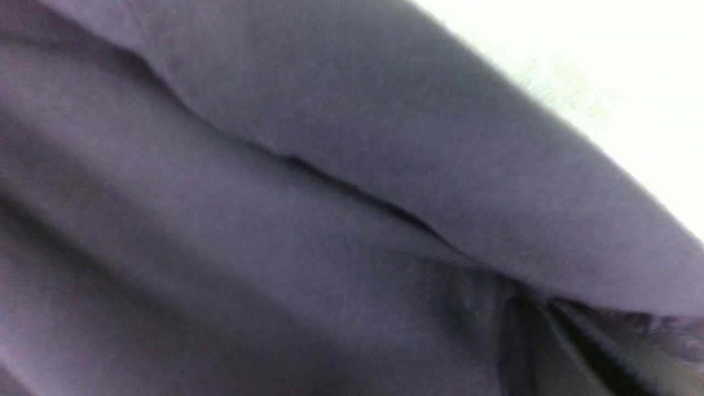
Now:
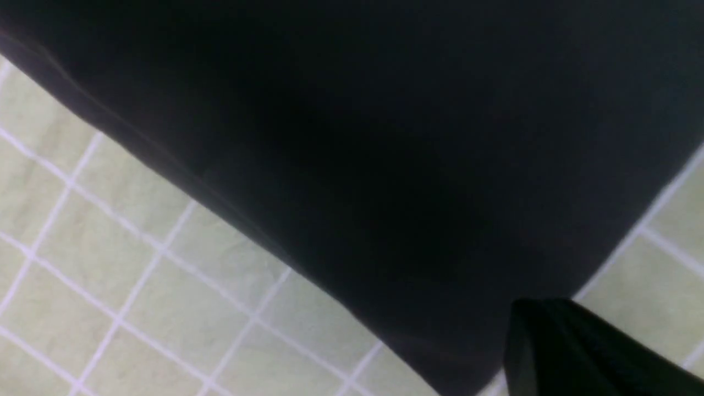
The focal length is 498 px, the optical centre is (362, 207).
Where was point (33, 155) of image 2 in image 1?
out of view
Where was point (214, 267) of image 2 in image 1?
out of view
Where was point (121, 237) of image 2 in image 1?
out of view
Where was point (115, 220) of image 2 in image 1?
out of view
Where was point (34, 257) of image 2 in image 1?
out of view
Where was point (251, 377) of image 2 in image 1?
out of view
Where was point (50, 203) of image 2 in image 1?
out of view
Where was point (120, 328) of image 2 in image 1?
out of view
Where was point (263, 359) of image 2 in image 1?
out of view
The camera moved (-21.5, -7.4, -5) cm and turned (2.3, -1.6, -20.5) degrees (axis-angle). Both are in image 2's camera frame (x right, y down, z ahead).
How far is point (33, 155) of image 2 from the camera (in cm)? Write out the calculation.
Same point in image 1: out of view, so can't triangulate
Depth: about 21.0 cm
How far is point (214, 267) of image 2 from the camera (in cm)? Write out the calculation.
Same point in image 1: out of view, so can't triangulate
Depth: about 20.8 cm
